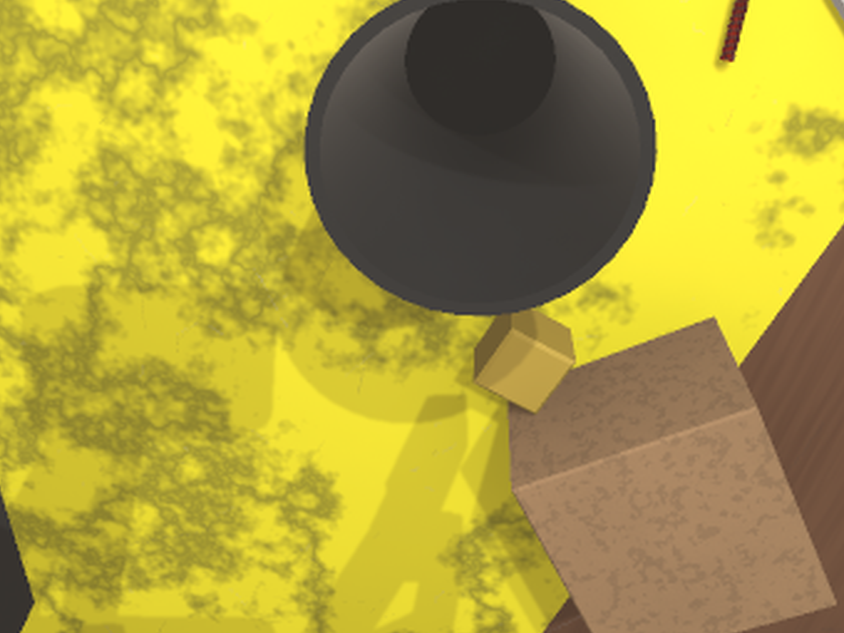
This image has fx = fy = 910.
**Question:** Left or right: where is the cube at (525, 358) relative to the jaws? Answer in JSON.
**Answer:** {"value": "right"}

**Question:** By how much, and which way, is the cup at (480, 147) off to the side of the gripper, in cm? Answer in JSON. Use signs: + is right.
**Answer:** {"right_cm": 1.1}

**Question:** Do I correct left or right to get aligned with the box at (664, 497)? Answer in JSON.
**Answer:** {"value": "right"}

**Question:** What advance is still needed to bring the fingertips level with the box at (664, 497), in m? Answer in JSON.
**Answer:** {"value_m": 0.120}

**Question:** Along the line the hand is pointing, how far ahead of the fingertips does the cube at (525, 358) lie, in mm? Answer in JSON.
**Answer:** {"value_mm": 150}

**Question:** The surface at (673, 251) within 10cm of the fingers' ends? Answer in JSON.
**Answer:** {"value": false}

